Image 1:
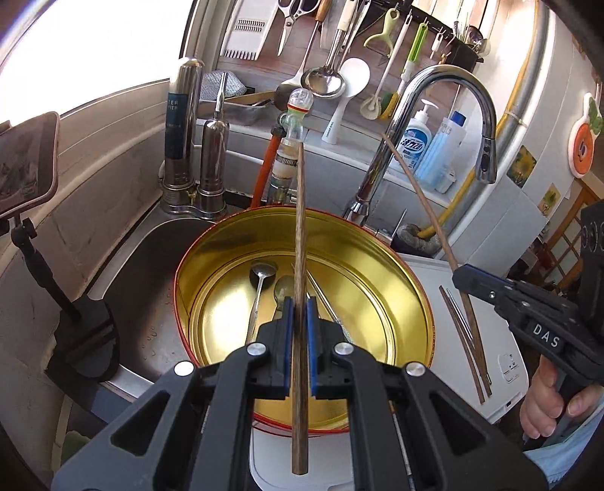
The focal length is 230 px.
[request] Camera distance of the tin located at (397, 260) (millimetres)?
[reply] 290
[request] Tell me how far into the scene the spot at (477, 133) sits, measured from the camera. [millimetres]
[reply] 385
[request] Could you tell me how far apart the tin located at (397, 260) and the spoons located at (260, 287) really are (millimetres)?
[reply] 181
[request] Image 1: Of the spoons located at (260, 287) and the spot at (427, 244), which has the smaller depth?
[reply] spoons located at (260, 287)
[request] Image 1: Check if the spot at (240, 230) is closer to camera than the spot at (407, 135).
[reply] yes
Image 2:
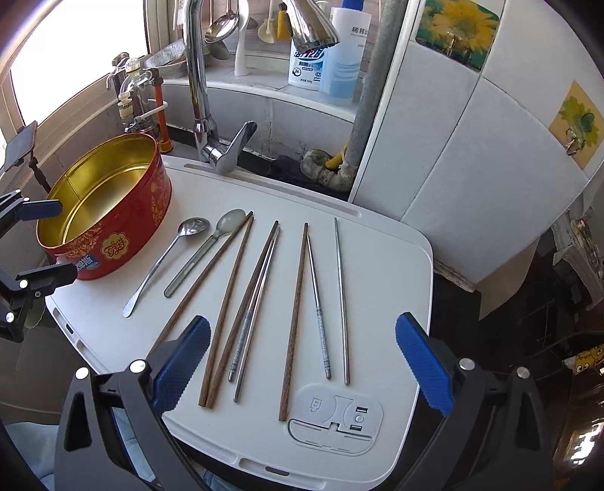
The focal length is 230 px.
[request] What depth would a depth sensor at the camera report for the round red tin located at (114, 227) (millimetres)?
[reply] 214
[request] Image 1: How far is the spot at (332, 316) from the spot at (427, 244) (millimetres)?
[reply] 373
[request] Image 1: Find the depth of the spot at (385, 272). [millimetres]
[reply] 310
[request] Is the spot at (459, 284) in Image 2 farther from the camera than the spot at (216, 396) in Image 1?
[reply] yes
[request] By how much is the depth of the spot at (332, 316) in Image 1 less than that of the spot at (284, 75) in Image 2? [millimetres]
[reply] 121
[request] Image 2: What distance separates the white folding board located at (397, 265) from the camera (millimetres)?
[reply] 304
